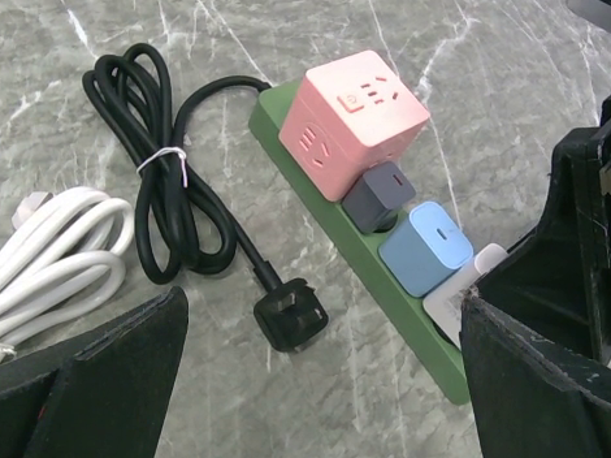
I need to center on the green power strip. Shift left or right?
Right
Distance between end-effector fingertips and the pink cube?
6.5 inches
Distance of the black plug from the gripper fingertips?
5.7 inches
Along the approach vector, what's the offset from the TCP to the green power strip?
2.6 inches
